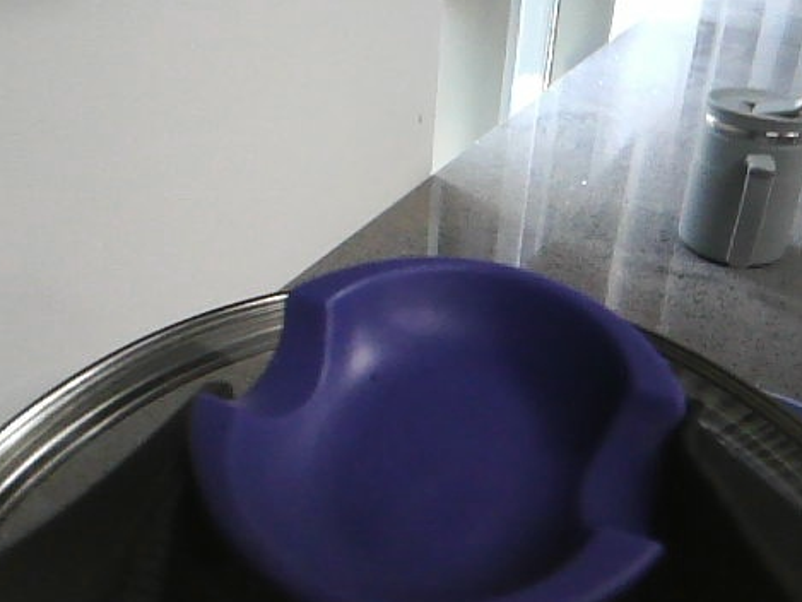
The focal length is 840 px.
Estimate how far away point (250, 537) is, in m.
0.084
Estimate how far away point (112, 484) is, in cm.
8.9
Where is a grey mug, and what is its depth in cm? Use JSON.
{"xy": [748, 173], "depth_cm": 63.1}
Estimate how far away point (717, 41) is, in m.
1.377
